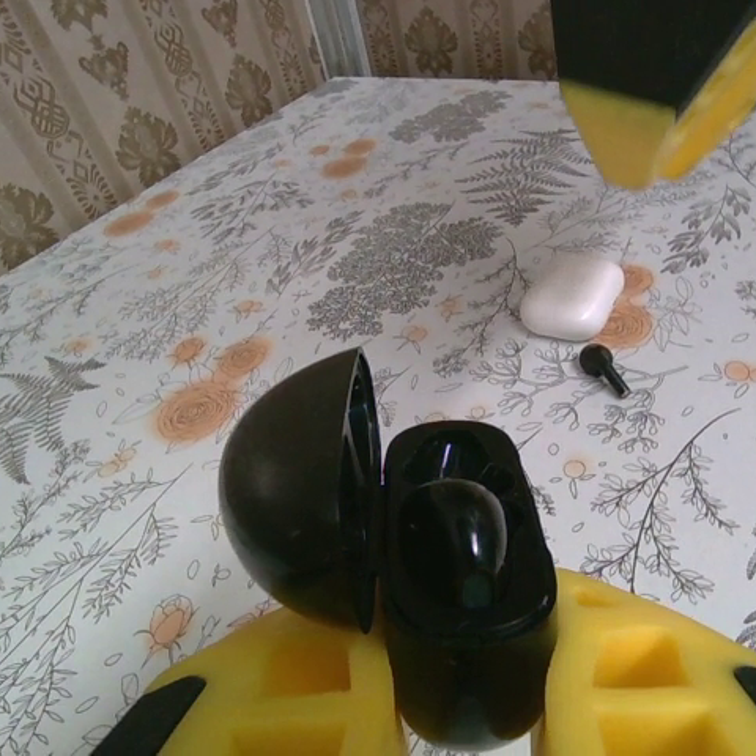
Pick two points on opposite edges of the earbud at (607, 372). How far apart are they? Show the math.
Real span ~ 3.2 cm
Endpoints: (583, 348), (629, 394)
Apparent span = sqrt((629 - 583)**2 + (394 - 348)**2) = 65 px
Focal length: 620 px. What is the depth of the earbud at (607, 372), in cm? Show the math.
Depth = focal length * real span / apparent span = 620 * 3.2 / 65 = 30.5 cm
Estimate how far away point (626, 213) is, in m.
0.399
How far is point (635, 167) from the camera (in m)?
0.180
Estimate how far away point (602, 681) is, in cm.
6.4
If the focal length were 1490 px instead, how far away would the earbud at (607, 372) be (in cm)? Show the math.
Depth = focal length * real span / apparent span = 1490 * 3.2 / 65 = 73.4 cm
